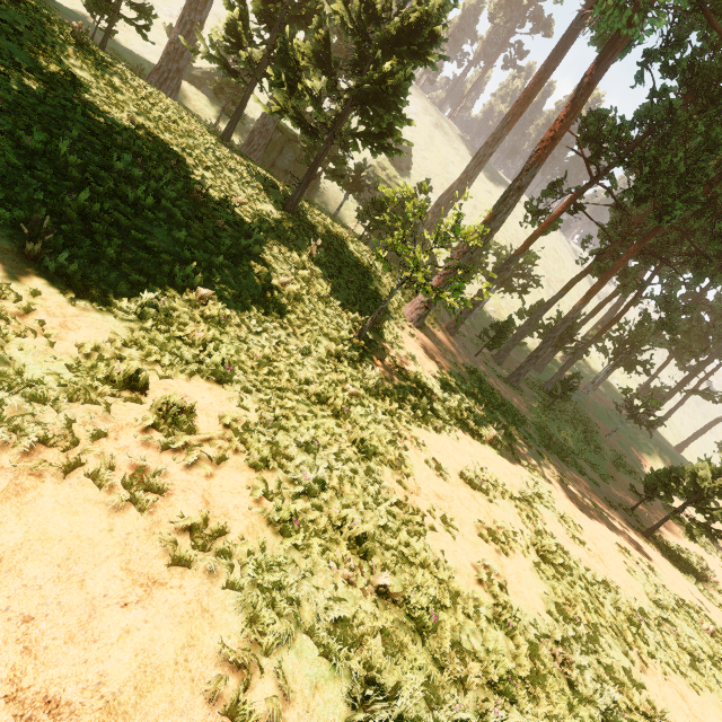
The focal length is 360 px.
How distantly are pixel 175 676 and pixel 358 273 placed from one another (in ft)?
51.5

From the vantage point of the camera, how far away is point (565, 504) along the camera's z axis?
1267 cm

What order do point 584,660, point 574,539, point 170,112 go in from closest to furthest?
point 584,660 < point 574,539 < point 170,112

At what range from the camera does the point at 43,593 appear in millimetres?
2883

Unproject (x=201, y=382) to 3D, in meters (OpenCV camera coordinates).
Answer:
(-2.85, 0.39, 6.45)

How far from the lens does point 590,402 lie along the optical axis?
123 ft

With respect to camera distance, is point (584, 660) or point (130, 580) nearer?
point (130, 580)

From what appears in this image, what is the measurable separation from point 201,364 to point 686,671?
11996 mm

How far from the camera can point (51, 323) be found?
5.37m

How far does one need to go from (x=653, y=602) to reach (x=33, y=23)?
84.2ft

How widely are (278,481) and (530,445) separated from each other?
14.4 metres

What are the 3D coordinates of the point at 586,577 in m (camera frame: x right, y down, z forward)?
(5.47, 5.26, 8.78)

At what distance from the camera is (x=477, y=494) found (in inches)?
365

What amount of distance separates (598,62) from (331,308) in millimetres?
14443

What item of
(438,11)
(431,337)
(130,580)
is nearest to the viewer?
(130,580)

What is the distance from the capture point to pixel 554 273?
2847 inches

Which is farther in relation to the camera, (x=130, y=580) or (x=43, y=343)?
(x=43, y=343)

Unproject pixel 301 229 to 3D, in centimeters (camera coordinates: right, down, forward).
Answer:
(-256, -567, 1559)

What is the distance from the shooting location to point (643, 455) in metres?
36.0

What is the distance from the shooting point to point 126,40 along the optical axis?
116ft

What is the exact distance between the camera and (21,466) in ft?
11.6

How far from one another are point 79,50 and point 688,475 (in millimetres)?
30184

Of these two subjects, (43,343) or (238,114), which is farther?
(238,114)
